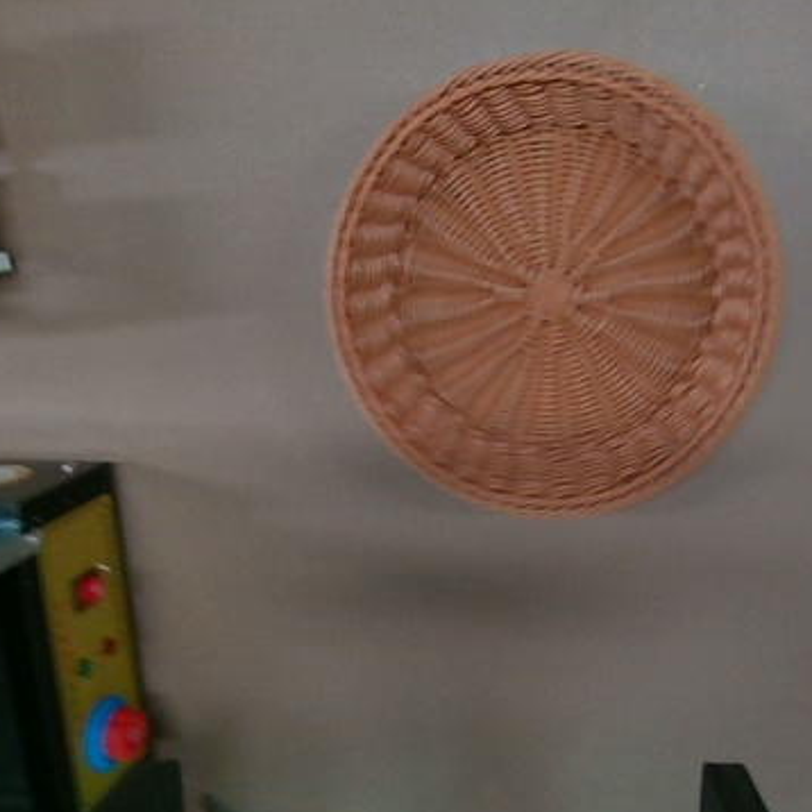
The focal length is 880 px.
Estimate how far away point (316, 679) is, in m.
0.725
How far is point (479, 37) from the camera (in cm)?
57.6
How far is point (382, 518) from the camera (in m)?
0.679
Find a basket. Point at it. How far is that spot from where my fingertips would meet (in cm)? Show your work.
Where the fingertips would meet: at (449, 776), depth ≈ 16.3 cm
Basket: at (556, 273), depth ≈ 60.7 cm
Forward = object depth − fingertip depth = 60.7 − 16.3 = 44.4 cm
Right of the fingertips ≈ 4.1 cm
Down from the fingertips ≈ -20.5 cm
Straight-line distance = √(forward² + right² + down²) = √(44.4² + 4.1² + (-20.5)²) = 49.1 cm
